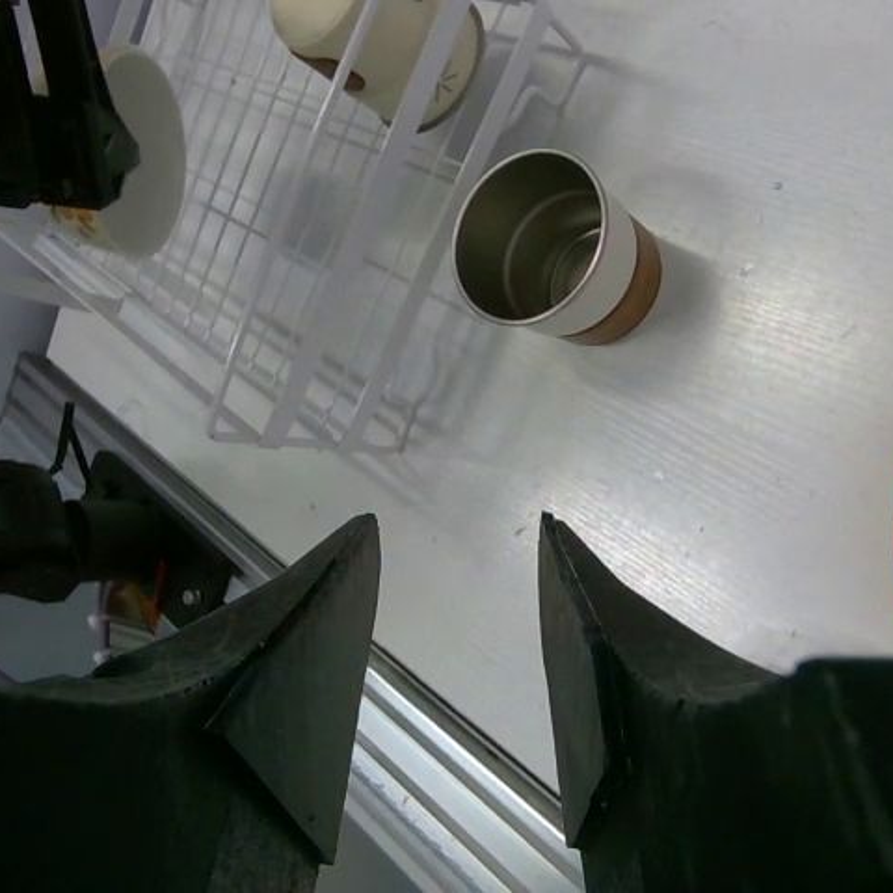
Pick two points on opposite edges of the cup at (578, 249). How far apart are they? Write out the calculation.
Physical size ≈ 10.0 cm
Opposite edges: (459, 221), (661, 269)
Size in the image = √((661 − 459)² + (269 − 221)²) = 208 px
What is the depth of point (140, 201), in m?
0.423
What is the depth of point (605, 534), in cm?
37.4
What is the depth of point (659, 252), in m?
0.369
